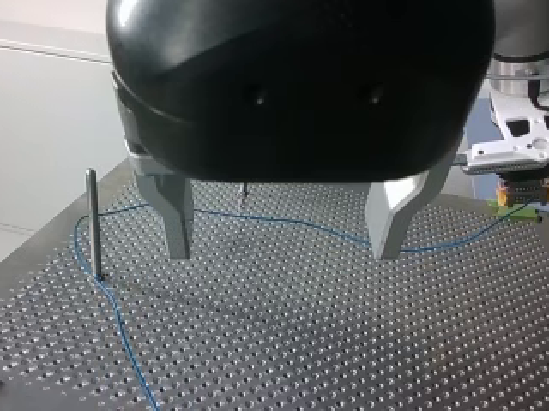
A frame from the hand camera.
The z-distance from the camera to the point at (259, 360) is 58.1 cm.
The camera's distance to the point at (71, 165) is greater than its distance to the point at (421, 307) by 102.9 cm.
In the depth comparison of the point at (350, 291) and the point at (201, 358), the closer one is the point at (201, 358).
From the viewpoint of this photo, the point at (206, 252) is 75.7 cm away.
